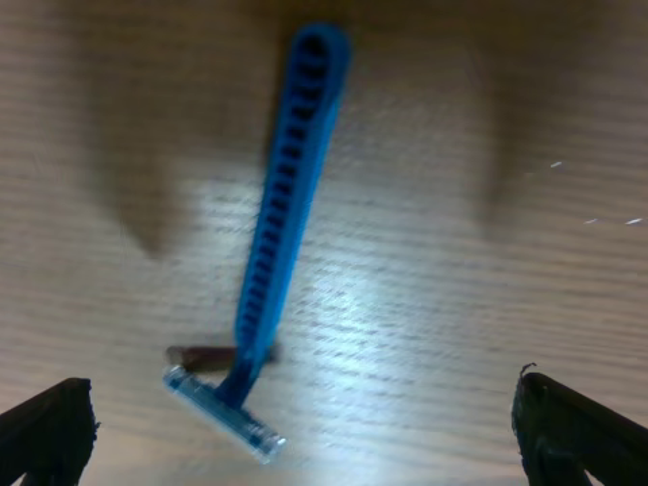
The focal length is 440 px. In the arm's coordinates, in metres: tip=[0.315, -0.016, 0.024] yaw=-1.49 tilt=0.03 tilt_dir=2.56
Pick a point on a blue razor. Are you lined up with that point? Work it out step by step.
Blue razor: pixel (316, 65)
Going straight down, the gripper lands at: (294, 298)
Error right in the picture ≈ 0.003 m
Error up in the picture ≈ 0.065 m
Picture right, in the arm's axes = (cos(yaw), sin(yaw)) = (cos(-1.49), sin(-1.49)) = (0.081, -0.997)
Picture up, in the arm's axes = (-sin(yaw), cos(yaw)) = (0.997, 0.081)
Move = error right × picture right + error up × picture up = 0.003 × (0.081, -0.997) + 0.065 × (0.997, 0.081) = (0.065, 0.002) m
Target = tip + move = (0.315, -0.016) + (0.065, 0.002) = (0.380, -0.014) m
Length of the move = √(0.065² + 0.002²) = 0.065 m
Lined up (within 0.02 m)? 0.065 ≥ 0.02, so no
